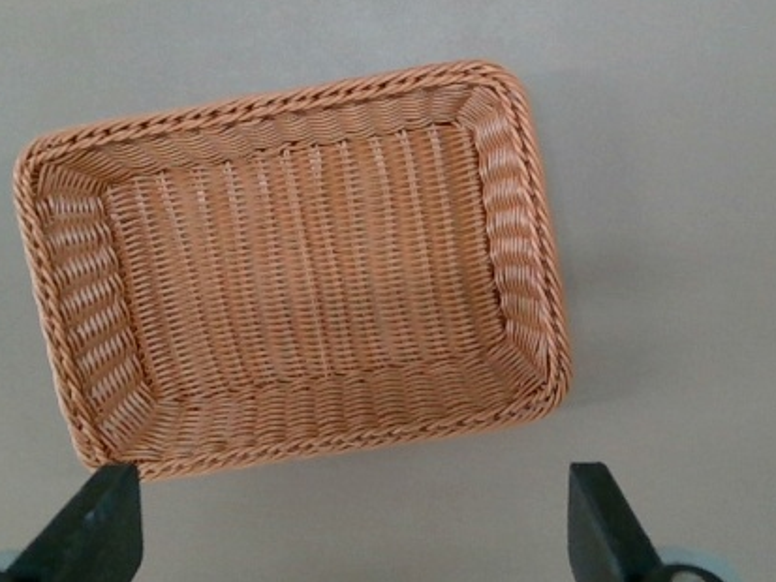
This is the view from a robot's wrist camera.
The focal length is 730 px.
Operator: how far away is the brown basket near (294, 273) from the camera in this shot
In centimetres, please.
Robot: 54 centimetres
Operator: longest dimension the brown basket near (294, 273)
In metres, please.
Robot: 0.34 metres
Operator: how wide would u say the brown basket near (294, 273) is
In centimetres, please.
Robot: 24 centimetres
